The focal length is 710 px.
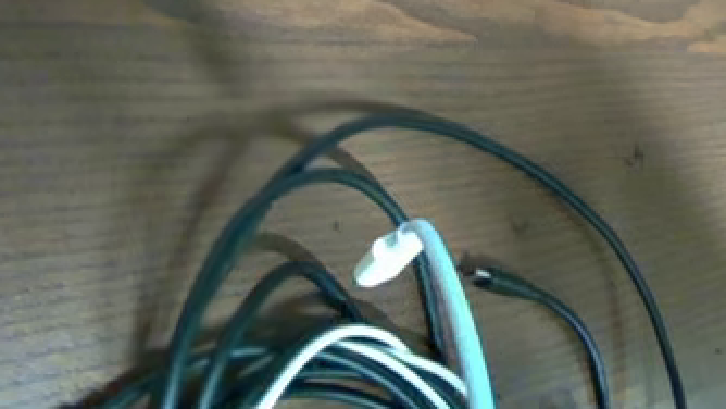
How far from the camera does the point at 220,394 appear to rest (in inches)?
8.05

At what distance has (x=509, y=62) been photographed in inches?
10.66

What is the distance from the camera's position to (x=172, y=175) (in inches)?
8.12

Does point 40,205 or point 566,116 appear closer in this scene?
point 40,205

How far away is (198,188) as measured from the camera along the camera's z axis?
209 mm

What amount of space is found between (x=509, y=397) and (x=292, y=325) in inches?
3.70

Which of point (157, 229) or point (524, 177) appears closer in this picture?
point (157, 229)

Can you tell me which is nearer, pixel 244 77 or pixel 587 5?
pixel 244 77

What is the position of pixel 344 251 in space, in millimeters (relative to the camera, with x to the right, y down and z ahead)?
(-5, 15, 232)

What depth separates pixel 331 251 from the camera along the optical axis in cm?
22.9

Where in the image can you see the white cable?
[453, 325]

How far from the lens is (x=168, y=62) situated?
0.206 meters

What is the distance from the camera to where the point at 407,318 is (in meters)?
0.242

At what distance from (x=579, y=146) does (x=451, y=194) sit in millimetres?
72

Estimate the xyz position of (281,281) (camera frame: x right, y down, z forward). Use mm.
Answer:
(-23, 22, 213)

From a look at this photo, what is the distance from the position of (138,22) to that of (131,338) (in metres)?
0.085

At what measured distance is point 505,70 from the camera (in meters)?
0.269
